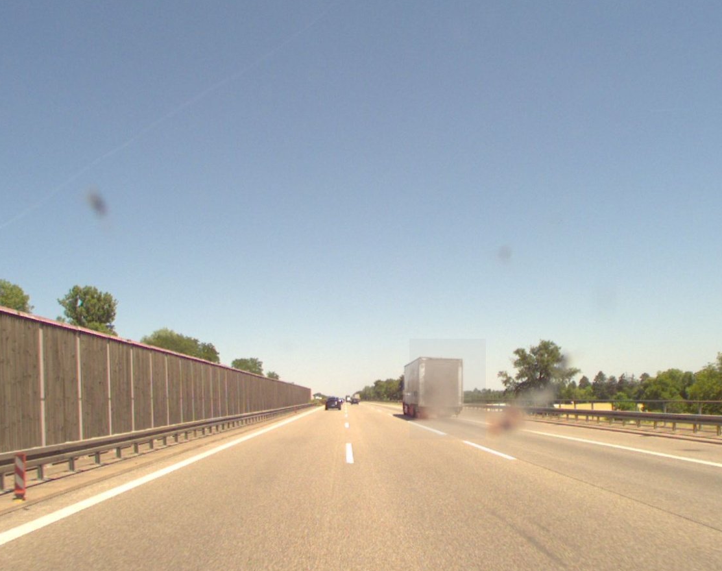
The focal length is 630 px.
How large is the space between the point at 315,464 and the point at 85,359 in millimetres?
6920

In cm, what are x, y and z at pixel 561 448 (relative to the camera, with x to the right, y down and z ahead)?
(544, 438, 1674)

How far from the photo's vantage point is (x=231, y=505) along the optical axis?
27.9ft

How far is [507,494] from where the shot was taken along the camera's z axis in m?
9.05

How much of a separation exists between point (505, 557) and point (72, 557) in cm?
414

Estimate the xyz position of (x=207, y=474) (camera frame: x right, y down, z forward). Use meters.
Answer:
(-3.10, 3.76, 12.25)

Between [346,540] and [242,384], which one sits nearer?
[346,540]

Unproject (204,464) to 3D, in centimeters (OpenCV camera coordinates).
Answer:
(-364, 407, 1401)

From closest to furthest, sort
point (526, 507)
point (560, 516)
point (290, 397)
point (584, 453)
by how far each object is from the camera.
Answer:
point (560, 516) → point (526, 507) → point (584, 453) → point (290, 397)

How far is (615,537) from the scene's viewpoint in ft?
20.2

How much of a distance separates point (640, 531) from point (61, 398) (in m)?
13.0

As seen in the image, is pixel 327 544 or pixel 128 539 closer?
pixel 327 544

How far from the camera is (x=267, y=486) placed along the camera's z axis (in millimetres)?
10296

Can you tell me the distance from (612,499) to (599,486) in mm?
1372

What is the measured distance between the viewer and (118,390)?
18376 mm

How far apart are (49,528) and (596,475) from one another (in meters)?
8.87

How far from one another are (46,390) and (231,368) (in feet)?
76.0

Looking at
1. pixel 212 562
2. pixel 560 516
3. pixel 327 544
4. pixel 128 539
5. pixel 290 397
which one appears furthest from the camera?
pixel 290 397

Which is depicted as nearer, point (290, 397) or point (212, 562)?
point (212, 562)

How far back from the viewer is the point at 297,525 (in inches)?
280

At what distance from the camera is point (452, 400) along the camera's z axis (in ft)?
119

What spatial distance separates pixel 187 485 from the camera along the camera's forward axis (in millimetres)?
10626

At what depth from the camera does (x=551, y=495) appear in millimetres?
8844
